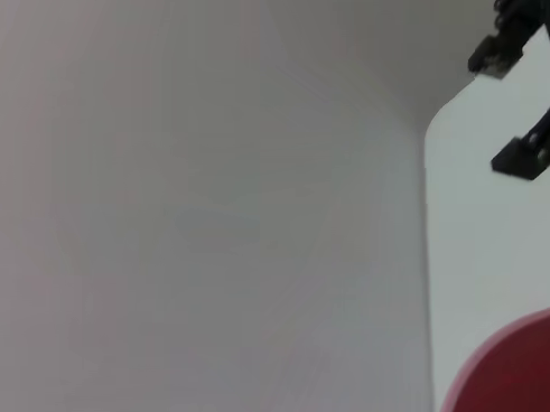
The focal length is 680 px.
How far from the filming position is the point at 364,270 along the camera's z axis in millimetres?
569

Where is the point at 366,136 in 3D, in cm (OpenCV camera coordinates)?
(8.8, -6.7, 65.7)

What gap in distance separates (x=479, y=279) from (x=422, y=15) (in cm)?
41.0

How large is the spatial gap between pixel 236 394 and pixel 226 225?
12.8 centimetres

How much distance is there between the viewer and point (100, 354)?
420 millimetres

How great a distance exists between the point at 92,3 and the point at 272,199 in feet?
0.73

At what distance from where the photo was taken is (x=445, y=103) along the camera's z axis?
0.75 meters

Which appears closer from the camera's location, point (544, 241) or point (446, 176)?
point (544, 241)

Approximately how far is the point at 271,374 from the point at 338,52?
0.36 m

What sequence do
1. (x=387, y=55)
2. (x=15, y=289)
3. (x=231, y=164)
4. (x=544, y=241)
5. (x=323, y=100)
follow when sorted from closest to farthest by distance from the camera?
(x=15, y=289) < (x=544, y=241) < (x=231, y=164) < (x=323, y=100) < (x=387, y=55)

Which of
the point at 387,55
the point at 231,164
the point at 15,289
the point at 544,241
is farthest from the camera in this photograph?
the point at 387,55

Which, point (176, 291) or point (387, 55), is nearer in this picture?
point (176, 291)

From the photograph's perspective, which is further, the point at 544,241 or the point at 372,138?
the point at 372,138

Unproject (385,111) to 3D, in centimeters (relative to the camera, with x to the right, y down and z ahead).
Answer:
(11.2, -9.6, 69.2)

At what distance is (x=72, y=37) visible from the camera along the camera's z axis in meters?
0.54

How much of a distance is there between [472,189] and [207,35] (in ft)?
0.88

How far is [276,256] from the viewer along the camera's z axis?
52.8 centimetres

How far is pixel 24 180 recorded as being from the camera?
0.45 m

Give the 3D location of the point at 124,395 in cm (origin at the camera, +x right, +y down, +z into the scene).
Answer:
(-9.1, 11.5, 41.6)

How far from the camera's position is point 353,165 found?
2.059 feet

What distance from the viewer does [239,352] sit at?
0.47m

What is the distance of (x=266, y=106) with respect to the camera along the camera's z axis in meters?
0.60

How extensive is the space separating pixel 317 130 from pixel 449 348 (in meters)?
0.22
